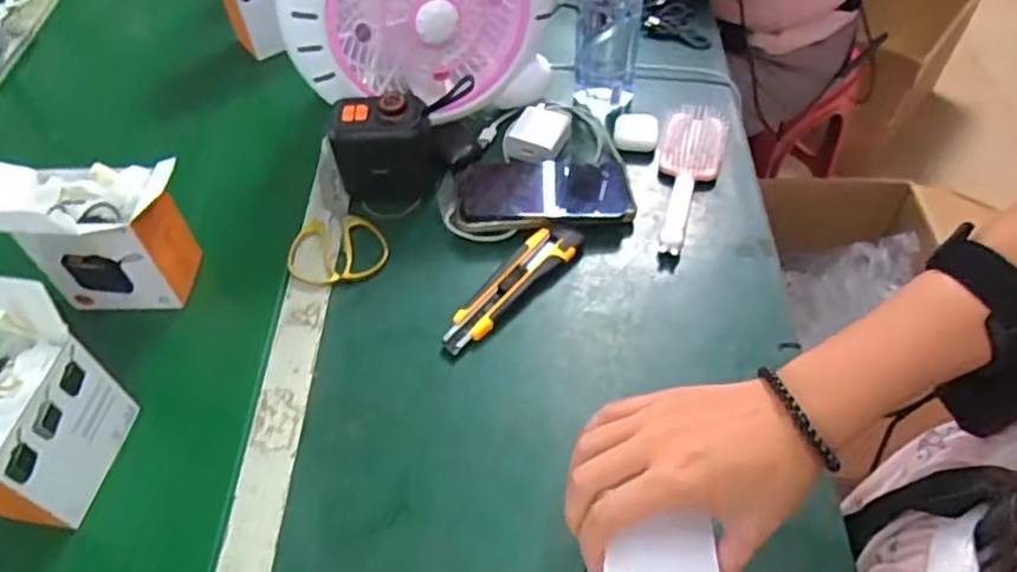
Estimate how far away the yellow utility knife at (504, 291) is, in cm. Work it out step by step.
Edge pixels: (442, 348), (575, 230)
Actual size parallel to the image plane ≈ 15.1 cm
Apparent size = √((575 − 442)² + (348 − 230)²) = 178 px
Focal length ≈ 720 px
Depth = focal length × actual size / apparent size = 720 × 15.1 / 178 = 61.1 cm
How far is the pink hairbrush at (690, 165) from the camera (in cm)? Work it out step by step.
Edge pixels: (703, 106), (663, 253)
Actual size parallel to the image plane ≈ 14.6 cm
Apparent size = √((703 − 663)² + (253 − 106)²) = 152 px
Depth = focal length × actual size / apparent size = 720 × 14.6 / 152 = 69.2 cm
